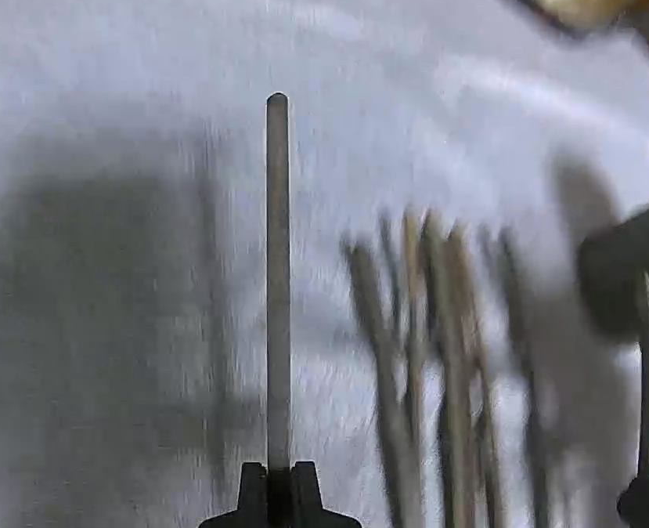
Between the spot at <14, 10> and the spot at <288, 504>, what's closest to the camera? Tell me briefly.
The spot at <288, 504>, I think.
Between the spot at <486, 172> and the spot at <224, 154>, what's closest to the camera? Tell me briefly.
The spot at <224, 154>, I think.
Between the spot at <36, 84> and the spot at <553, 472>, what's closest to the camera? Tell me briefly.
The spot at <36, 84>, I think.
